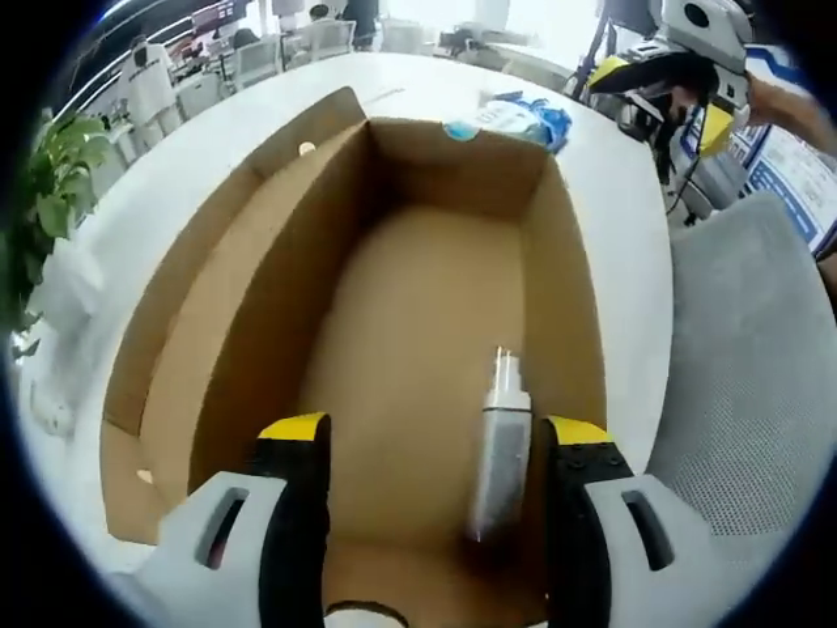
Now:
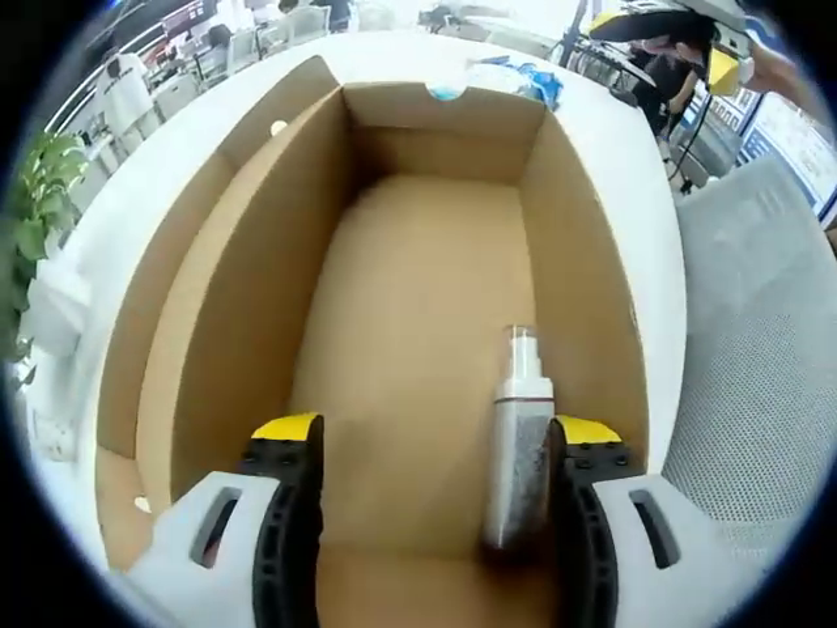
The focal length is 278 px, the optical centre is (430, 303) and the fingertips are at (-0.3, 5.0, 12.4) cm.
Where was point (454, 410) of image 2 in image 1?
[446, 417]
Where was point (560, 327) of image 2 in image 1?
[543, 350]
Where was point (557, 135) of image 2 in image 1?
[556, 180]
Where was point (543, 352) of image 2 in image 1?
[524, 370]
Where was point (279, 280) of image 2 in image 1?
[302, 292]
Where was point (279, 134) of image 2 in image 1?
[307, 155]
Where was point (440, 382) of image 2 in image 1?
[435, 391]
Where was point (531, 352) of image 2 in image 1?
[513, 370]
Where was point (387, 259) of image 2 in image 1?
[398, 281]
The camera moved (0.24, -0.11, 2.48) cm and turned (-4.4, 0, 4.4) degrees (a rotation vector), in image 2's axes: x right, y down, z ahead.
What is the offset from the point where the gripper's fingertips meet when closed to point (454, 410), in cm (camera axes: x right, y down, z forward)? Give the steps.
Match in image 1: (446, 417)
Lens distortion: too large to triangulate
Depth ~ 14.8 cm
Right of the camera ~ 1.3 cm
Down from the camera ~ 6.0 cm
From the fingertips = (right, down, depth) - fingertips = (1.3, 6.0, 14.8) - (-0.3, 5.0, 12.4) = (1.6, 1.0, 2.4) cm
Would closing now pinch that exact spot? no
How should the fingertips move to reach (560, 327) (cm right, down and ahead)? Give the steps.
Match in image 1: (543, 350)
Lens distortion: small
Without the rotation = (543, 350) rotated by (4.4, 0, -4.4) degrees = (544, 320)
Shift in x = 544 - 560 = -16 px
Pixels from centre = 544 - 430 = 114 px
Depth = (focal length * move right - pixels from centre * move ahead) / shift = (278 * 0.24 - 114 * 2.48) / (-16) = (66.72 - 282.72) / (-16) = -216 / (-16) = 13.5 cm
Right of the camera ~ 6.9 cm
Down from the camera ~ 1.3 cm
From the fingertips = (right, down, depth) - fingertips = (6.9, 1.3, 13.5) - (-0.3, 5.0, 12.4) = (7.2, -3.7, 1.1) cm
Would closing now pinch that exact spot? no
